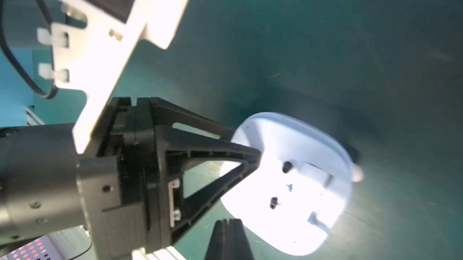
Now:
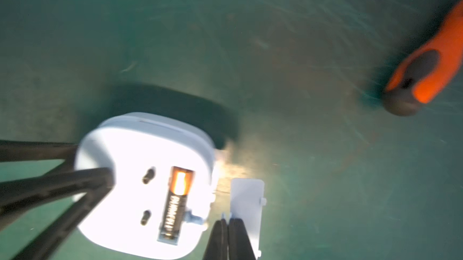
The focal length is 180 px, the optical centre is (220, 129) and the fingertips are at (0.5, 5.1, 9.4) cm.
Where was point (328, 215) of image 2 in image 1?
out of view
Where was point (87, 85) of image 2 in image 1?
[240, 86]
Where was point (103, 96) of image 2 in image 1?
[250, 95]
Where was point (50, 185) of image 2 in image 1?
[231, 149]
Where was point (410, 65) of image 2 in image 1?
out of view
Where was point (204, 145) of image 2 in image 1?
[344, 155]
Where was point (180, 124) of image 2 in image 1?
[318, 130]
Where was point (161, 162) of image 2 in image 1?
[302, 158]
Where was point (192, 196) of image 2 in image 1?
[323, 201]
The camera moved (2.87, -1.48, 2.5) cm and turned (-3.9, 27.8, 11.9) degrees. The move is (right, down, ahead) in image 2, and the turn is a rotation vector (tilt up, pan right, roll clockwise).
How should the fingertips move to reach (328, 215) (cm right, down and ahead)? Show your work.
In image 1: out of view, so can't triangulate
Estimated depth: about 17.0 cm
Right of the camera: about 10.2 cm
Down from the camera: about 7.6 cm
From the fingertips = (right, down, depth) - fingertips = (10.2, 7.6, 17.0) - (0.5, 5.1, 9.4) = (9.7, 2.5, 7.6) cm
Between the fingers? no
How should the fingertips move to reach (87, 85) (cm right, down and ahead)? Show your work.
In image 1: (240, 86)
Lens distortion: small
With the camera's turn undone = (240, 86) rotated by (3.9, -27.8, -11.9) degrees = (137, 75)
Disparity in x = 137 - 87 = 50 px
Pixels from centre = 137 - 220 = -83 px
Depth = (focal length * move right - pixels from centre * move ahead) / disparity = (180 * 2.87 - (-83) * 2.5) / 50 = (516.6 - (-207.5)) / 50 = 724.1 / 50 = 14.5 cm
Right of the camera: about -10.8 cm
Down from the camera: about -3.3 cm
From the fingertips = (right, down, depth) - fingertips = (-10.8, -3.3, 14.5) - (0.5, 5.1, 9.4) = (-11.3, -8.4, 5.1) cm
Between the fingers? no
